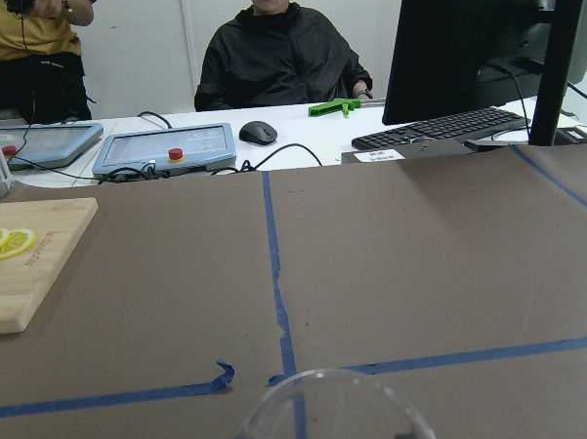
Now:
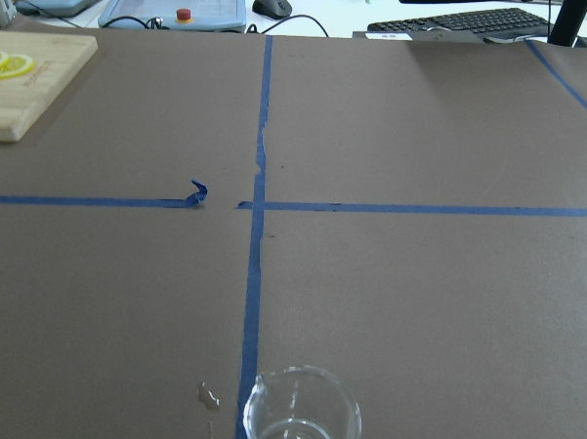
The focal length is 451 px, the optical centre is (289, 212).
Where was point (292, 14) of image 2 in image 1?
[279, 140]
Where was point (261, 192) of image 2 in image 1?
[290, 361]
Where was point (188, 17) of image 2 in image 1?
[180, 156]
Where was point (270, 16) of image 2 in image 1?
[256, 142]
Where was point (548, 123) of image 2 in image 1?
[560, 233]
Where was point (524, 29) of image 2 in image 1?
[499, 126]
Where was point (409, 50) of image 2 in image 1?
[403, 170]
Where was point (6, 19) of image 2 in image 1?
[4, 189]
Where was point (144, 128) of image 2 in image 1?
[155, 296]
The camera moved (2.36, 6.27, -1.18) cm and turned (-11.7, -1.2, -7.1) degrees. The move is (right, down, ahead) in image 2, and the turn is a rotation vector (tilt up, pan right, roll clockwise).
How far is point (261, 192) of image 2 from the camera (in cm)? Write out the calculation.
Match in image 1: (290, 361)
Lens distortion: small
Without the rotation = (290, 361) rotated by (11.7, 1.2, 7.1) degrees = (287, 264)
Disparity in y = 264 − 192 = 72 px
Pixels from centre = 264 − 212 = 52 px
Depth = (focal length × move down − pixels from centre × move ahead) / disparity = (451 × 6.27 − 52 × (-1.18)) / 72 = (2827.77 − (-61.36)) / 72 = 2889.13 / 72 = 40.1 cm
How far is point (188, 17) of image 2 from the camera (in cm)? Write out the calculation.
Match in image 1: (180, 156)
Lens distortion: small
Without the rotation = (180, 156) rotated by (11.7, 1.2, 7.1) degrees = (199, 46)
Disparity in y = 46 − 17 = 29 px
Pixels from centre = 46 − 212 = -166 px
Depth = (focal length × move down − pixels from centre × move ahead) / disparity = (451 × 6.27 − (-166) × (-1.18)) / 29 = (2827.77 − 195.88) / 29 = 2631.89 / 29 = 90.8 cm
